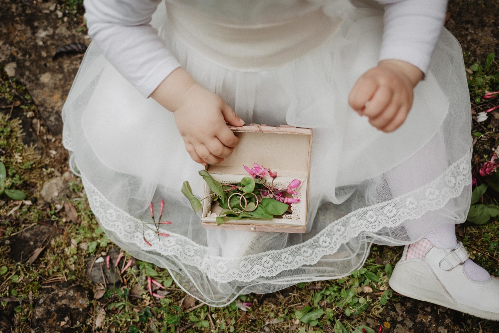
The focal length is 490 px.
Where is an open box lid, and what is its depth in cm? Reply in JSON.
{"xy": [269, 151], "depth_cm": 56.3}
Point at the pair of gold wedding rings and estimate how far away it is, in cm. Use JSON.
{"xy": [241, 202], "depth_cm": 56.5}
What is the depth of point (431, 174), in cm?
55.0
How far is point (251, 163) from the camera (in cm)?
57.2
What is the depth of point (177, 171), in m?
0.61
